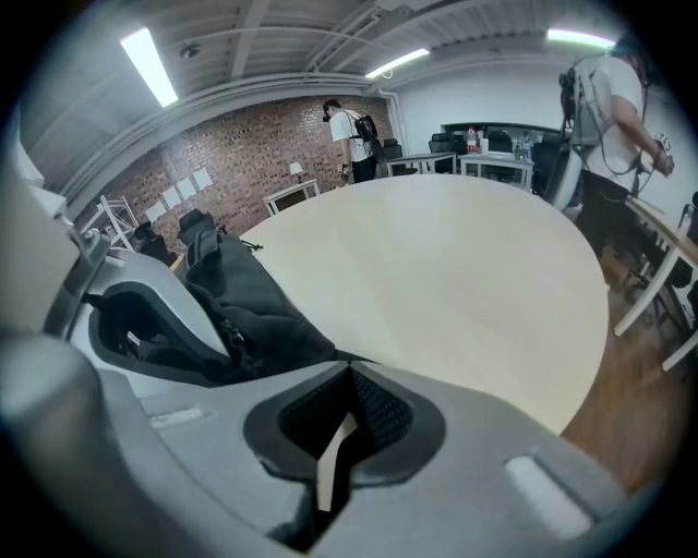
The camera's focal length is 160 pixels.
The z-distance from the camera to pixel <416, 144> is 10.8 feet.
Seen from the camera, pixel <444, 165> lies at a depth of 9.3 feet.
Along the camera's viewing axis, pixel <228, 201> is 7.2 feet out.
